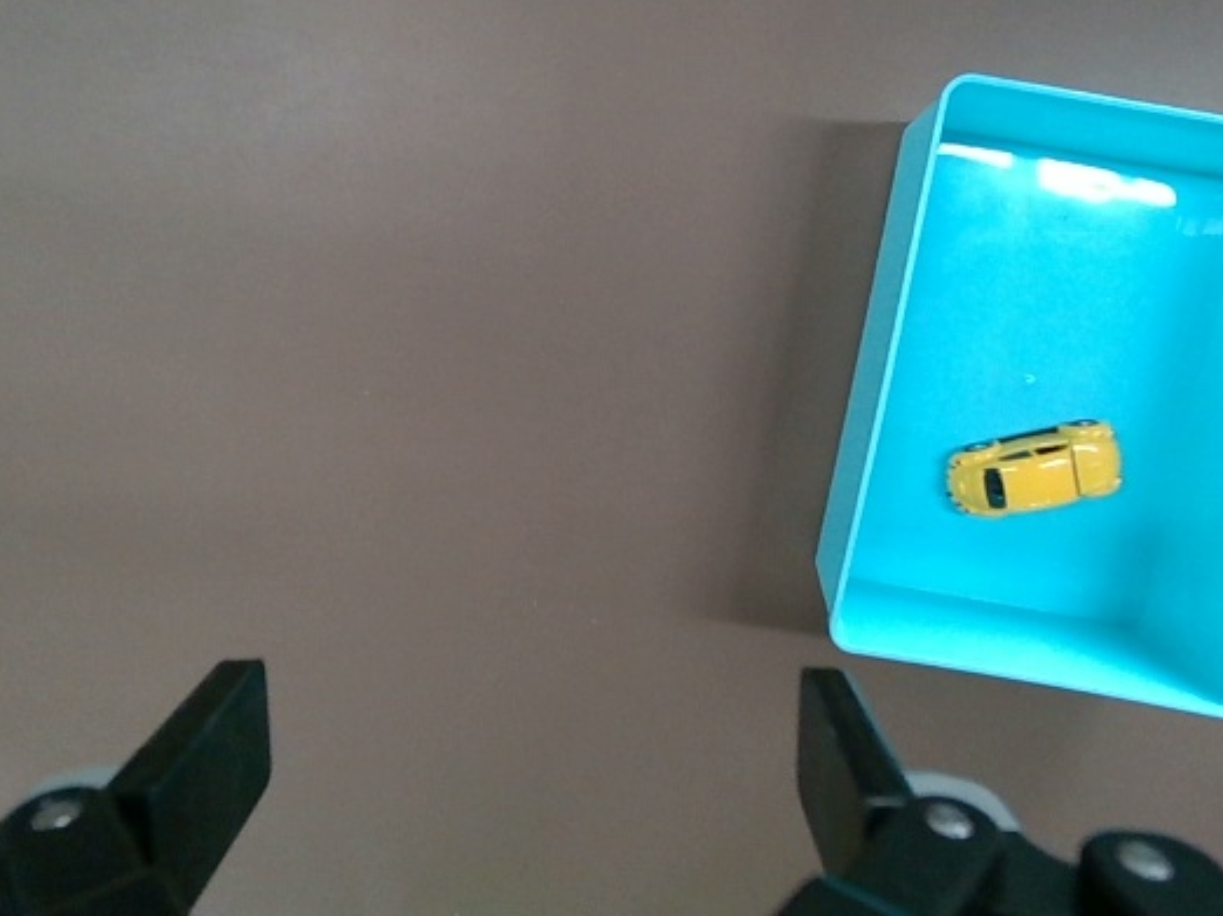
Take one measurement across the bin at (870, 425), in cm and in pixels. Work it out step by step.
True size ≈ 32.1 cm
Edges: (1042, 685), (1144, 103)
Apparent size = sqrt((1144 - 1042)^2 + (685 - 103)^2) = 591 px
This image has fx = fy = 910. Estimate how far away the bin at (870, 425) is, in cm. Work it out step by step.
Distance from the camera = focal length * true size / apparent size = 910 * 32.1 / 591 = 49.4 cm
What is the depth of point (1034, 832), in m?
0.62
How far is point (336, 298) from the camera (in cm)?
60.0
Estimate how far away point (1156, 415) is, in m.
0.58
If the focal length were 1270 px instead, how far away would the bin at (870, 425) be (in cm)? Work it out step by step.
Distance from the camera = focal length * true size / apparent size = 1270 * 32.1 / 591 = 69.0 cm
